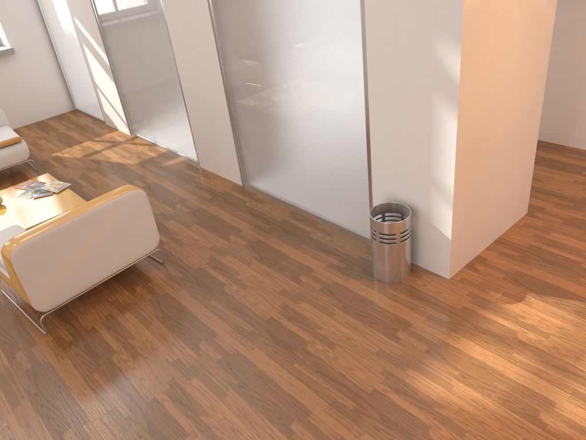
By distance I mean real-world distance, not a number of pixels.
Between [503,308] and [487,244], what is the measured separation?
613 millimetres

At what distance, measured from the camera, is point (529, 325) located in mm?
2765

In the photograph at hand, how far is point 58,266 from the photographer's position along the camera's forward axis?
305cm

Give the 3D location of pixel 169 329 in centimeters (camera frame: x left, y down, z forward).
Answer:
(75, 66, 308)

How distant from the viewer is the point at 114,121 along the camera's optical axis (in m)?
6.35

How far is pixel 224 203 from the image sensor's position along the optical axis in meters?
4.37

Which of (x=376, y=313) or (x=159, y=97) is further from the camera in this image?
(x=159, y=97)

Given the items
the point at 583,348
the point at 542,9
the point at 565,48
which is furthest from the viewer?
the point at 565,48

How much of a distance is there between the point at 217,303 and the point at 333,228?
43.1 inches

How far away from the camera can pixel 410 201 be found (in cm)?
314

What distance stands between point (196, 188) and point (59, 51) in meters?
3.67

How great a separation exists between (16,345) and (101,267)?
0.67 m

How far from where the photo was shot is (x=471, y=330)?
9.13ft

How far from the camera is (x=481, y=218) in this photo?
126 inches

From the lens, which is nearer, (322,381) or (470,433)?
(470,433)

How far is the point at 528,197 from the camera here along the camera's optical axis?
11.9 ft

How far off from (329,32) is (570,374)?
227 centimetres

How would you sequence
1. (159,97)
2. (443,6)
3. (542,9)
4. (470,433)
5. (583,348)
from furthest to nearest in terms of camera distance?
(159,97), (542,9), (583,348), (443,6), (470,433)

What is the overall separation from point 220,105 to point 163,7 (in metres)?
0.96

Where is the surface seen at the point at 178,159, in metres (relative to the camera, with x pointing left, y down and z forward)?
(1.20, -0.63, 5.32)

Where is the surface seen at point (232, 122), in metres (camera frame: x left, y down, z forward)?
(0.52, -0.82, 4.31)

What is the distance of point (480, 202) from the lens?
3.13 metres
